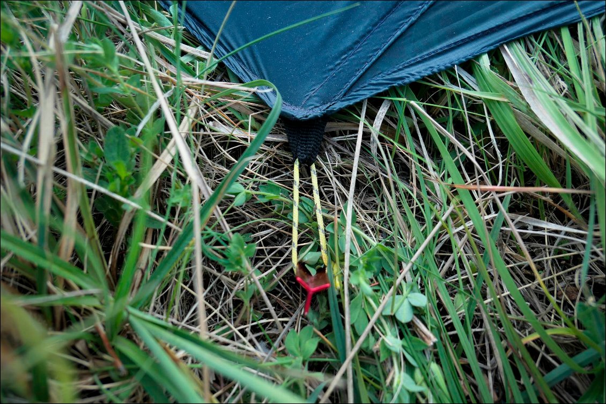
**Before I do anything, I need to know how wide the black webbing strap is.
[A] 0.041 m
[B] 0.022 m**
[B] 0.022 m

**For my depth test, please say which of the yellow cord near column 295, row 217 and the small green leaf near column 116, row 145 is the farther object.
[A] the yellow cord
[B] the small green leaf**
[A] the yellow cord

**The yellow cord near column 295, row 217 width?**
0.003 m

